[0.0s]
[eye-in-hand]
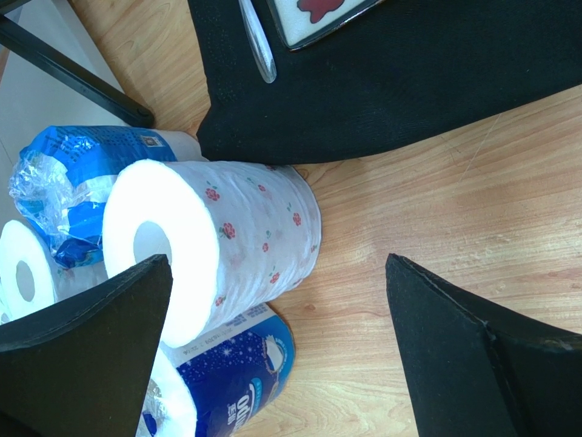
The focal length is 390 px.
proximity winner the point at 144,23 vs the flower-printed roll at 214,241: flower-printed roll at 214,241
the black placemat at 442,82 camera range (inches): 8.8
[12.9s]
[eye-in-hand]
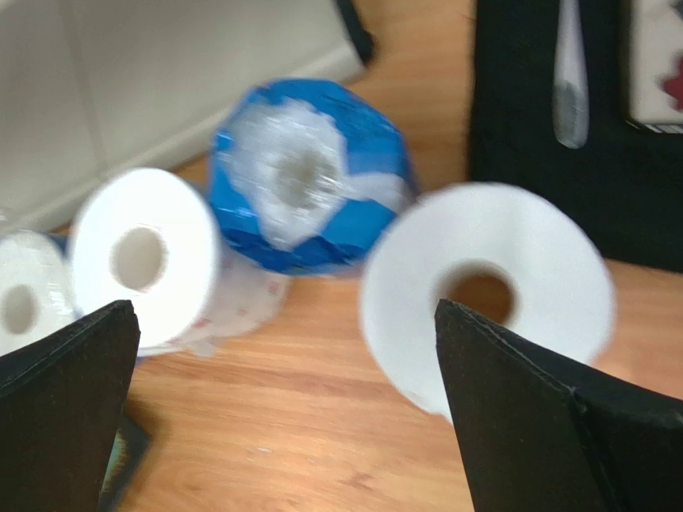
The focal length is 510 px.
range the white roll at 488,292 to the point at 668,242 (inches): 5.3
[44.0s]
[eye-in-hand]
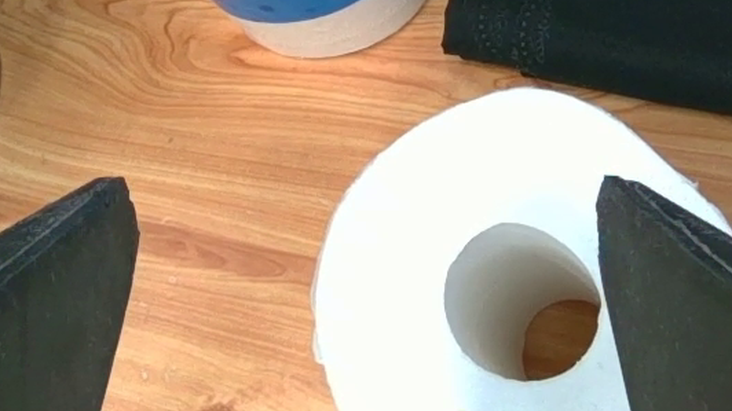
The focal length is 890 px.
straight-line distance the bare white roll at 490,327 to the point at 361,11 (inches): 6.1
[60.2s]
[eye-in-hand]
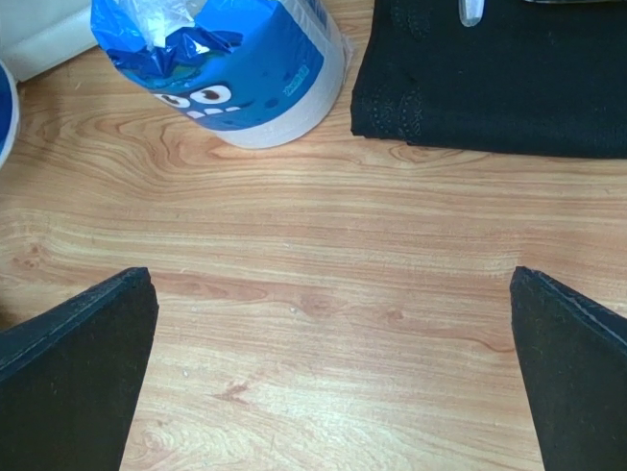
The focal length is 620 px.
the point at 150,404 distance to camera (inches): 15.9
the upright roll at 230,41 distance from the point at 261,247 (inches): 5.6
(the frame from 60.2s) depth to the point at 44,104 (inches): 19.1
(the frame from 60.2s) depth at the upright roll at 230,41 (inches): 11.5
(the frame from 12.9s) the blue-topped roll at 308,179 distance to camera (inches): 10.3
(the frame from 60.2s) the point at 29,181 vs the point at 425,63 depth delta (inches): 4.8
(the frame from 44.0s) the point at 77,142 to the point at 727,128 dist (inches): 11.4
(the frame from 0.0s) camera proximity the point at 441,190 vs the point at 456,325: point at 456,325
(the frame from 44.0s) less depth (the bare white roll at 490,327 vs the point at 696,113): bare white roll at 490,327
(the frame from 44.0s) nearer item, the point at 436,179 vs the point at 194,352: point at 436,179
